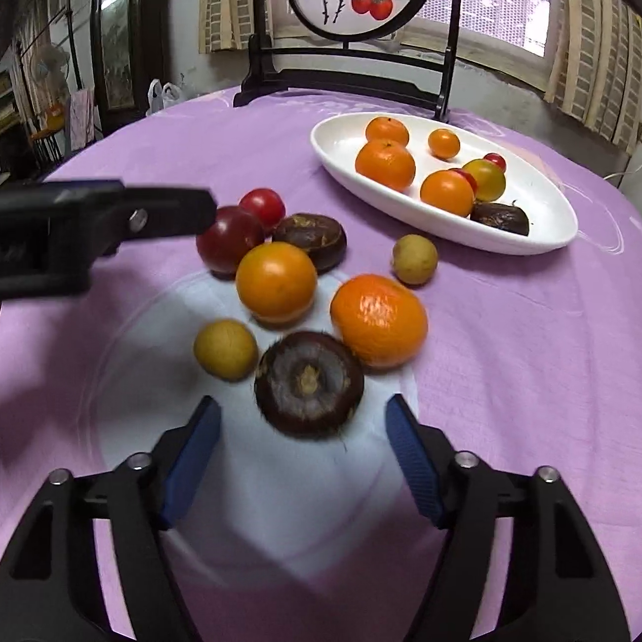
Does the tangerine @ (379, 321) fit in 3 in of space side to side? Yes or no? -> Yes
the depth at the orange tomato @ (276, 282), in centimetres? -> I'd estimate 12.9 cm.
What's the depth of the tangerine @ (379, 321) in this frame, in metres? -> 0.115 m or so.
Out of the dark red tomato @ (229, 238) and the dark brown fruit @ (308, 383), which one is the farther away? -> The dark red tomato sits farther back.
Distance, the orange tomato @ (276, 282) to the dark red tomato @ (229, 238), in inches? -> Somewhere around 1.7 in.
